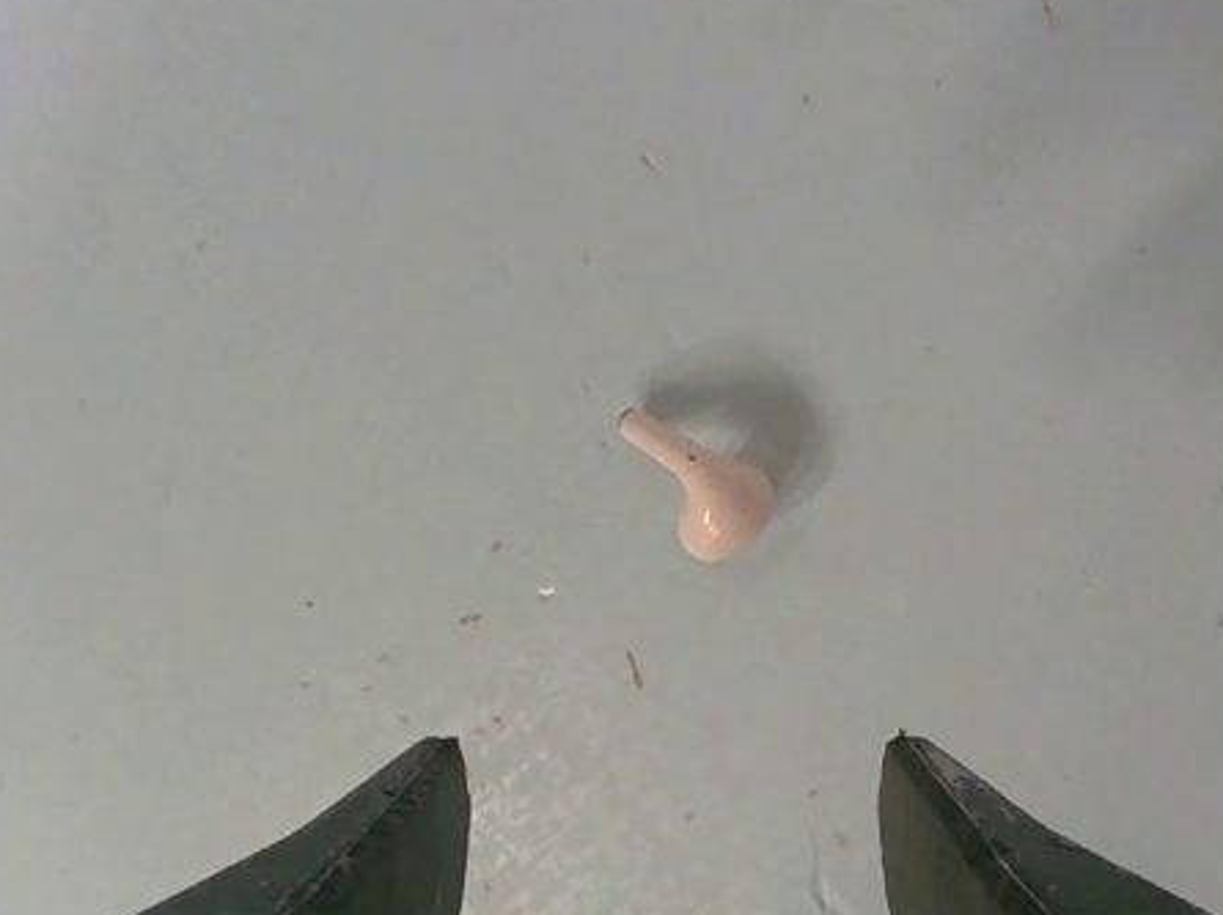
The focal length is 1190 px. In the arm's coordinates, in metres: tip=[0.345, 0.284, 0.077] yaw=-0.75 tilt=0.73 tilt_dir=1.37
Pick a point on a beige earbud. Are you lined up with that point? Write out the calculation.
Beige earbud: pixel (729, 493)
Where the gripper would land, going straight down: (831, 629)
Gap right in the picture ≈ -0.015 m
Gap up in the picture ≈ 0.024 m
Picture right, in the arm's axes = (cos(yaw), sin(yaw)) = (cos(-0.75), sin(-0.75)) = (0.732, -0.682)
Picture up, in the arm's axes = (-sin(yaw), cos(yaw)) = (0.682, 0.732)
Move = gap right * picture right + gap up * picture up = -0.015 * (0.732, -0.682) + 0.024 * (0.682, 0.732) = (0.005, 0.028) m
Goal = tip + move = (0.345, 0.284) + (0.005, 0.028) = (0.350, 0.312) m
Distance to move = sqrt(0.005^2 + 0.028^2) = 0.028 m
Lined up (within 0.02 m)? 0.028 >= 0.02, so no
